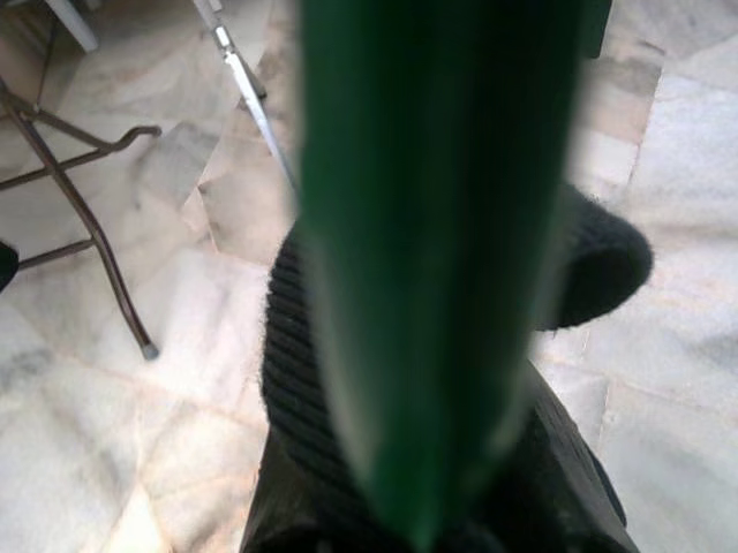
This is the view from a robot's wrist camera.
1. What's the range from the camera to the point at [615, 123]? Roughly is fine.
It's 92 cm away.
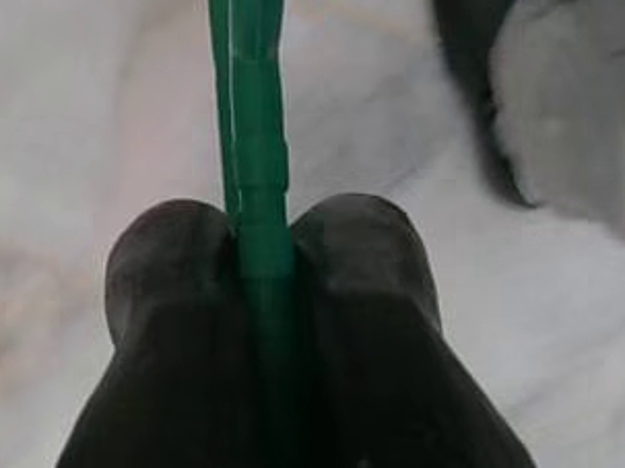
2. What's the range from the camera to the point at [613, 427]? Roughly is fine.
It's 64 cm away.
